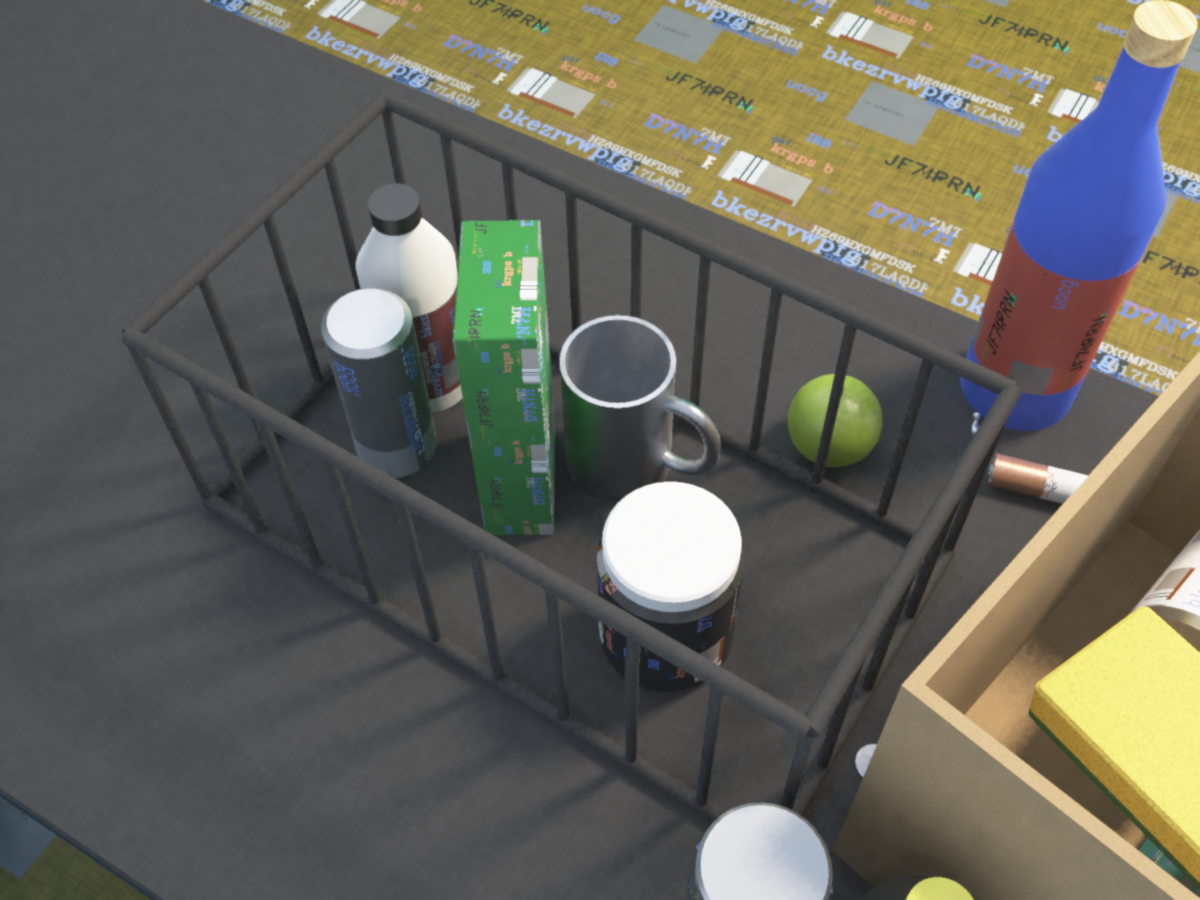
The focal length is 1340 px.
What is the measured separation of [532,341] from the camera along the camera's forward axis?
0.69m

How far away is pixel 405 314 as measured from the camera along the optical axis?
78.0cm

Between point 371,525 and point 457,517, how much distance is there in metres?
0.22

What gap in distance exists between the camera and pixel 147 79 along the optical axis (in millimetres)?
1098

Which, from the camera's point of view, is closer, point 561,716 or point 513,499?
point 561,716

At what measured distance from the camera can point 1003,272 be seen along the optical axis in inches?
31.92

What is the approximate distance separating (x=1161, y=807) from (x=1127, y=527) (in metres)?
0.29

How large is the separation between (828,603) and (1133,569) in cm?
19.1

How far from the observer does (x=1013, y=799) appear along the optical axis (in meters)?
0.55

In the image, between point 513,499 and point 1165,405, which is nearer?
point 1165,405

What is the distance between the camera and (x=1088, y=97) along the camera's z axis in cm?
206.4

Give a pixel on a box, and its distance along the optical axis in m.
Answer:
(506, 373), 0.710 m

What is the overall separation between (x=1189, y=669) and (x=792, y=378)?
0.36 metres

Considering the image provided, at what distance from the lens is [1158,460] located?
0.75m

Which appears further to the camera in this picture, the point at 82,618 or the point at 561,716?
the point at 82,618

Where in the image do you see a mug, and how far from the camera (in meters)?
[630, 431], 0.798 meters

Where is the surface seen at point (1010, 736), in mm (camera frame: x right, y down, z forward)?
(236, 164, 767)

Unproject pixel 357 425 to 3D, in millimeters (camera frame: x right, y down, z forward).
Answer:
(-151, -15, 830)

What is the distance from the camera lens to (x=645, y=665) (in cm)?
75.7
